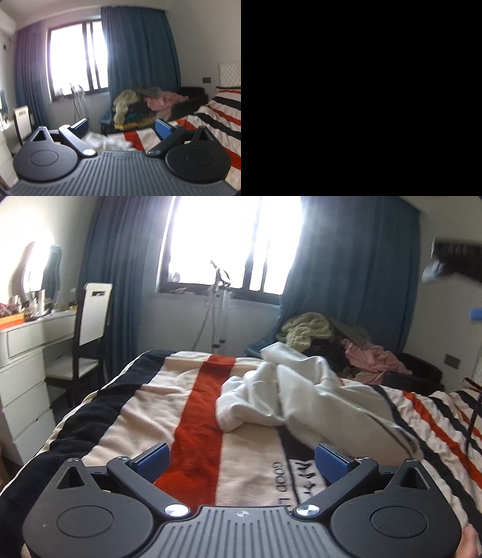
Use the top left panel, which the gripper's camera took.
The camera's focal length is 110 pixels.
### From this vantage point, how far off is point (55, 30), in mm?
approximately 1801 mm

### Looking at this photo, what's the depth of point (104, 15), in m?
approximately 1.758 m

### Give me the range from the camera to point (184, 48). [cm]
approximately 180.8 cm

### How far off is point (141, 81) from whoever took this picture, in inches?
approximately 77.7 in

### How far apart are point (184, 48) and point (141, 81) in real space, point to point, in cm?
approximately 109.1 cm

